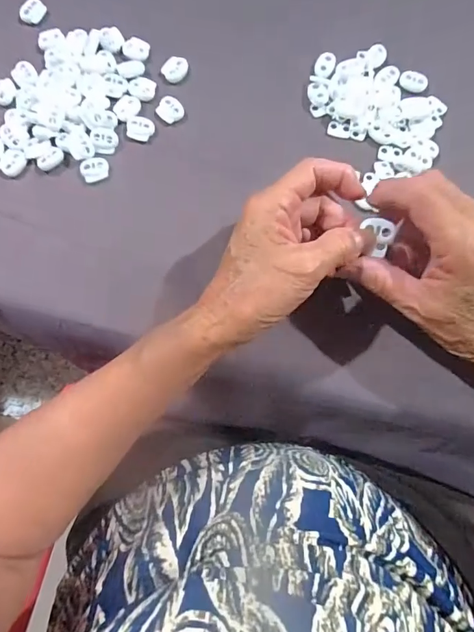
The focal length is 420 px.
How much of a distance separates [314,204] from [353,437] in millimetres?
204

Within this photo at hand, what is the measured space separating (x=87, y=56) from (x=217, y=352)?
279mm

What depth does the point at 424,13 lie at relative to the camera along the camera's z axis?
0.589m

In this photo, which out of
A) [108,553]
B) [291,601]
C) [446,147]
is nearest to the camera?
[291,601]

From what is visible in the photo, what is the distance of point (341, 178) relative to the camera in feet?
0.855

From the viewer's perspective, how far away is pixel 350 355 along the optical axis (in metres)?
0.313

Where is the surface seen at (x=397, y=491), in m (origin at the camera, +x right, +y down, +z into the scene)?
(0.145, 0.159, 0.376)

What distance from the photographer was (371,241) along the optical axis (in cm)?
26.6

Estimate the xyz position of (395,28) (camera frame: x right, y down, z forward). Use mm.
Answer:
(235, -427, 618)

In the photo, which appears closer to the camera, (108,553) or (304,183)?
(304,183)

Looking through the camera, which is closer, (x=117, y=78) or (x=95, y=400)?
(x=95, y=400)

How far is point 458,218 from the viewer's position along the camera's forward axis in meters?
0.223

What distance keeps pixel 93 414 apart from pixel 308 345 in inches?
6.06

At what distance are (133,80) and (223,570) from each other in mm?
366

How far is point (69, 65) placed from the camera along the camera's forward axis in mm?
339

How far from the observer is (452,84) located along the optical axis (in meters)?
0.607

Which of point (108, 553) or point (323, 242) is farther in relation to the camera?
point (108, 553)

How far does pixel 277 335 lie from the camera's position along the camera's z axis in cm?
30.9

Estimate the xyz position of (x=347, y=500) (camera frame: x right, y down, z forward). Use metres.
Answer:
(0.079, 0.133, 0.299)

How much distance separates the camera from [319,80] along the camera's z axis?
0.337 metres

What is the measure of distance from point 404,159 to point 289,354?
178mm

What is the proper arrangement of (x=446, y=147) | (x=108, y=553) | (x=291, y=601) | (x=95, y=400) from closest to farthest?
(x=291, y=601)
(x=95, y=400)
(x=108, y=553)
(x=446, y=147)

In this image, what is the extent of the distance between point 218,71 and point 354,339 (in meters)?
0.567
